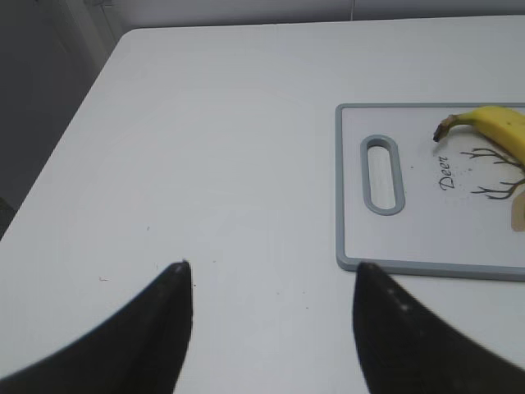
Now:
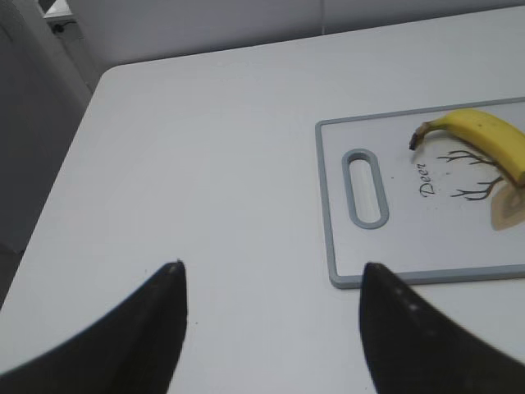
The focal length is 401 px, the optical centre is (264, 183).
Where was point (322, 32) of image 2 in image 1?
[350, 18]
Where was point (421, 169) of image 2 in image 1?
[442, 162]
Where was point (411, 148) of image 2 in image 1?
[435, 139]
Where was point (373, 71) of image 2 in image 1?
[401, 61]
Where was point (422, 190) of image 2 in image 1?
[442, 183]
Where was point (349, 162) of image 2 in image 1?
[368, 148]
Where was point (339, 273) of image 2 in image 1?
[346, 254]
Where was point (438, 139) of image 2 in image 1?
[463, 134]
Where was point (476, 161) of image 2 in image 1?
[500, 161]
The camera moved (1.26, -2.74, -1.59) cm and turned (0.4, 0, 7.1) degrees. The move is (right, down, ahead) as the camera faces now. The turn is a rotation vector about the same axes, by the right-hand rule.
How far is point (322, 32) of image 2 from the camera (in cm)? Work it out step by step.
Same point in image 1: (350, 18)
Lens distortion: small
With the camera's turn undone = (350, 18) rotated by (-0.4, 0, -7.1) degrees = (329, 12)
Parallax in y = 12 − 32 = -20 px
Pixels from centre = 12 − 183 = -171 px
Depth = (focal length × move down − pixels from centre × move ahead) / parallax = (401 × (-2.74) − (-171) × (-1.59)) / (-20) = (-1098.74 − 271.89) / (-20) = -1370.63 / (-20) = 68.5 cm
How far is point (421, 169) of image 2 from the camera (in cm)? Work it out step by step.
Same point in image 1: (442, 162)
Lens distortion: small
With the camera's turn undone = (442, 162) rotated by (-0.4, 0, -7.1) degrees = (438, 143)
Parallax in y = 143 − 169 = -26 px
Pixels from centre = 143 − 183 = -40 px
Depth = (focal length × move down − pixels from centre × move ahead) / parallax = (401 × (-2.74) − (-40) × (-1.59)) / (-26) = (-1098.74 − 63.6) / (-26) = -1162.34 / (-26) = 44.7 cm
